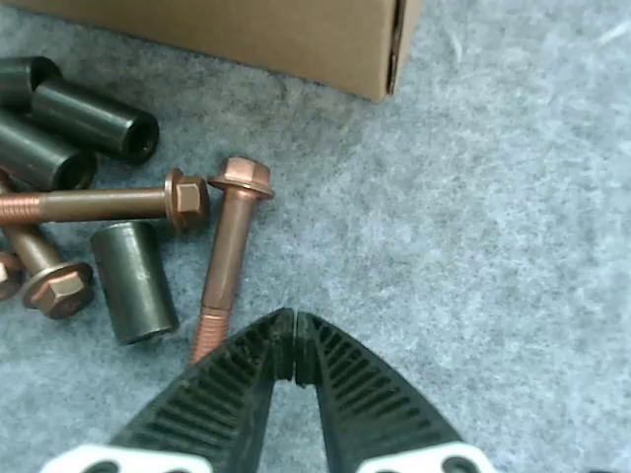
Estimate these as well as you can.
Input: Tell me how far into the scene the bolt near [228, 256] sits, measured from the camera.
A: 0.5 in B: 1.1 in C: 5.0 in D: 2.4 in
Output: C
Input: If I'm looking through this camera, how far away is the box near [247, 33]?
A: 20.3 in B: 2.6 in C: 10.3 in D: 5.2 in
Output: D
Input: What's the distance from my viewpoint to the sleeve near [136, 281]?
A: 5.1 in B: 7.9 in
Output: A
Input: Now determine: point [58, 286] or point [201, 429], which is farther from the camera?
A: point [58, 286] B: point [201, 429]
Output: A
